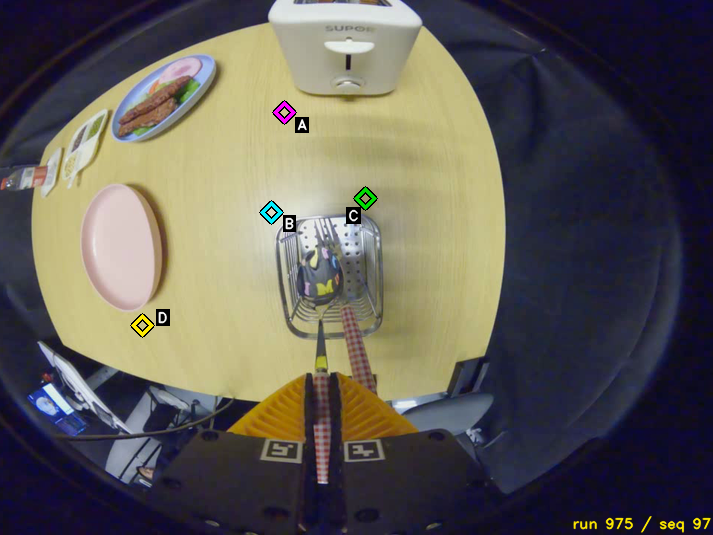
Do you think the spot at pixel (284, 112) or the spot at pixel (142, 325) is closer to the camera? The nearer one is the spot at pixel (284, 112).
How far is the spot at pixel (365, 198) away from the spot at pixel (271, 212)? My estimate is 112 millimeters.
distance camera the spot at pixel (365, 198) It's 272 millimeters away.
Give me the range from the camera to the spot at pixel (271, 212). 262 millimeters, roughly.
